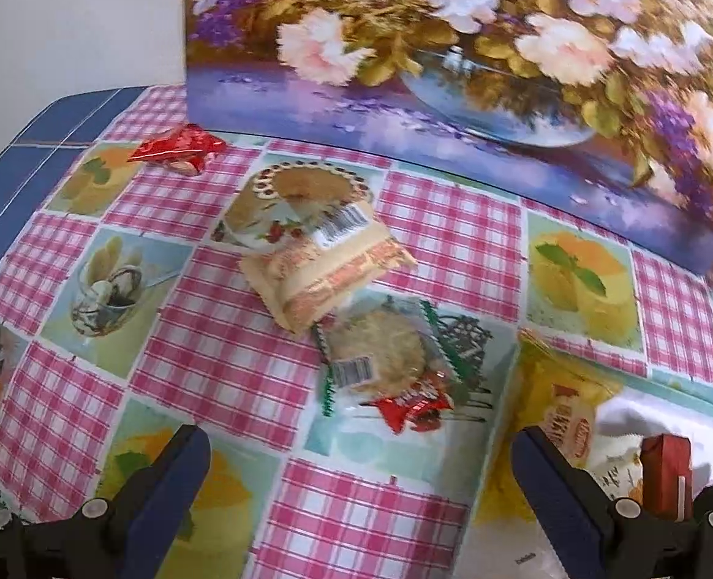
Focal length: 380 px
Q1. Give an estimate of the distance between the spot at pixel (531, 186) and the spot at pixel (46, 317).
[a] 79.1 cm
[b] 44.2 cm
A1. b

Q2. Please tell me the depth of the spot at pixel (356, 165) as seen from the camera.
[a] 16.9 cm
[b] 32.9 cm
A2. b

Q3. Is the camera closer to the spot at pixel (86, 469) than to the spot at pixel (46, 317)?
[a] Yes
[b] No
A3. a

Q4. How far apart are the spot at pixel (596, 467) and the spot at pixel (324, 364) in real space, point to point?
[a] 38.3 cm
[b] 18.3 cm
A4. b

